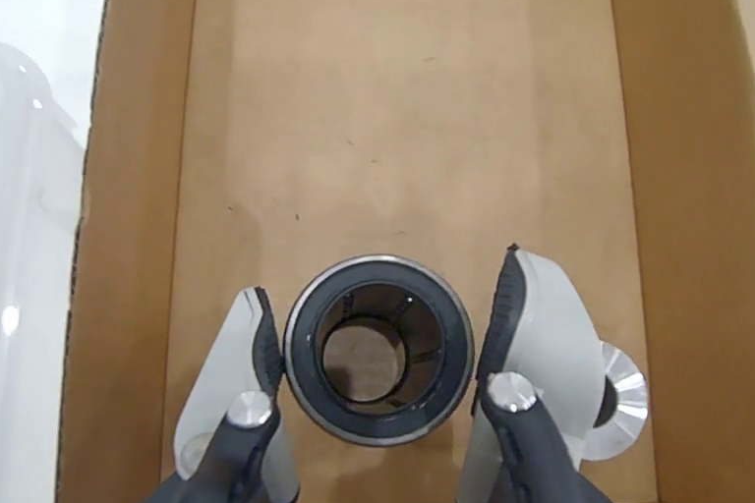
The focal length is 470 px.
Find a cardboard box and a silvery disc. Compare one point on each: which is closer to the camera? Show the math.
Cardboard box: at (401, 34), depth ≈ 21.7 cm
Silvery disc: at (623, 398), depth ≈ 14.8 cm
Depths: 14.8 < 21.7
Closer: silvery disc
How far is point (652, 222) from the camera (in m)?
0.203
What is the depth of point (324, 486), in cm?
18.4
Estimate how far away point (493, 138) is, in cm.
21.3
